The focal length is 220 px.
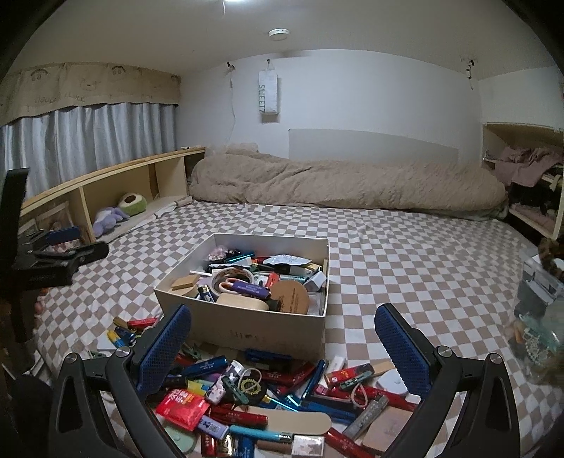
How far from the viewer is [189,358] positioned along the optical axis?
326 millimetres

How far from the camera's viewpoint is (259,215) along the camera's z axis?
1.005m

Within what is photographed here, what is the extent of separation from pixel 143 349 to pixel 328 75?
149.3cm

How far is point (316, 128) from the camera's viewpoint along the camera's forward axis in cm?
121.5

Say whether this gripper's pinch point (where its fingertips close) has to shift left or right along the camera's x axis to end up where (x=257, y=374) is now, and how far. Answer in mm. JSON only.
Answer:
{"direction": "left", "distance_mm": 44}

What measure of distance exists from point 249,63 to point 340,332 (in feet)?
5.176

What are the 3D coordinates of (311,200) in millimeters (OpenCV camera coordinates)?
(138, -209, 1086)

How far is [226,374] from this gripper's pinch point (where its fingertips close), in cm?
23.7

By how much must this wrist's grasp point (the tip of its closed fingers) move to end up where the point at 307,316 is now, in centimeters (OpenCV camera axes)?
(3.2, 6.6, 15.8)

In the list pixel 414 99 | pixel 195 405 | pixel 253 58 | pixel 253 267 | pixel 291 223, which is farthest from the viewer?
pixel 253 58

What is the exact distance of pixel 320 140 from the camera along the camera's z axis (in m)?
1.243

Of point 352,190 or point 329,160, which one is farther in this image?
point 329,160

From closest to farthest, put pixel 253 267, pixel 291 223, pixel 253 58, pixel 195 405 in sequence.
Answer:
pixel 195 405 < pixel 253 267 < pixel 291 223 < pixel 253 58

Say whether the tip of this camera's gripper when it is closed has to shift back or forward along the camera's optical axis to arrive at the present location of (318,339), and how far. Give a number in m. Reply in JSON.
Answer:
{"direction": "forward", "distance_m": 0.175}

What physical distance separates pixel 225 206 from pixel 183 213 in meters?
0.224

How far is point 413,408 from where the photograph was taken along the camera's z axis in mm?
205

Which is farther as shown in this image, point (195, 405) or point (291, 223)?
point (291, 223)

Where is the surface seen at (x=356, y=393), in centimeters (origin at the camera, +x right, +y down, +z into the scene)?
(10.7, 22.2, 25.0)

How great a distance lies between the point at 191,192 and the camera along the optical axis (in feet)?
3.904

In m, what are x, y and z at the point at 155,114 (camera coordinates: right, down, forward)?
(-0.877, -0.874, 1.109)

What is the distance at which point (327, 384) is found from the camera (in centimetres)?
27.1

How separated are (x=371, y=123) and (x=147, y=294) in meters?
1.404

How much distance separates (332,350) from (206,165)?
119.8 centimetres

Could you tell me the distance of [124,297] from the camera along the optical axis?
0.449m

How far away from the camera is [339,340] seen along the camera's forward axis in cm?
37.1

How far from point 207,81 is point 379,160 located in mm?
1318

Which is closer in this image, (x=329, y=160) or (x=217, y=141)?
(x=329, y=160)
